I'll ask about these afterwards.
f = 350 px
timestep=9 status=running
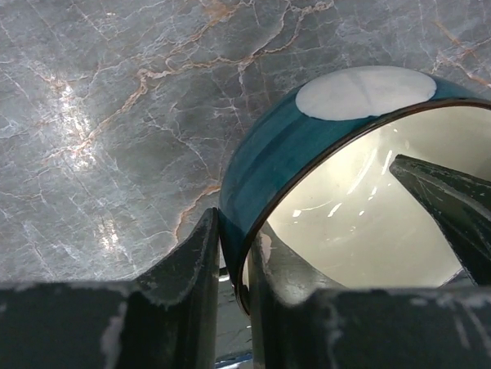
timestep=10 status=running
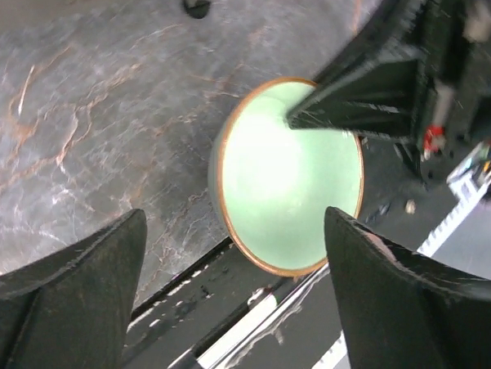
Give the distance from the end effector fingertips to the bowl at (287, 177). approximately 11.4 cm
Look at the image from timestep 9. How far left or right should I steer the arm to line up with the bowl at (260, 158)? 0.9 cm right
